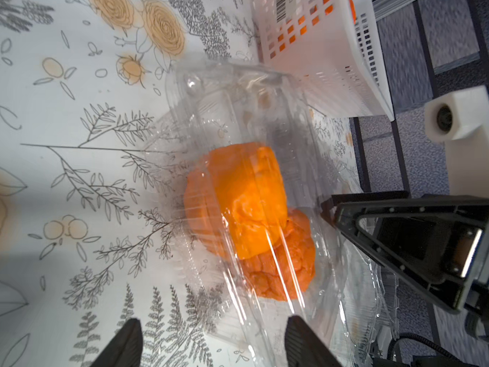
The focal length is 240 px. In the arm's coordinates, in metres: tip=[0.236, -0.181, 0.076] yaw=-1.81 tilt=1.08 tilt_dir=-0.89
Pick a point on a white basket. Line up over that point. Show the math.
White basket: pixel (315, 47)
Where the gripper would land: (129, 311)
Gap right in the picture ≈ 0.125 m
Gap up in the picture ≈ 0.210 m
Picture right, in the arm's axes = (cos(yaw), sin(yaw)) = (cos(-1.81), sin(-1.81)) = (-0.237, -0.972)
Picture up, in the arm's axes = (-sin(yaw), cos(yaw)) = (0.972, -0.237)
Move = gap right * picture right + gap up * picture up = 0.125 * (-0.237, -0.972) + 0.210 * (0.972, -0.237) = (0.174, -0.171) m
New position = tip + move = (0.236, -0.181) + (0.174, -0.171) = (0.410, -0.352) m
Length of the move = sqrt(0.174^2 + (-0.171)^2) = 0.244 m
Lined up already (within 0.02 m)? 0.244 >= 0.02, so no
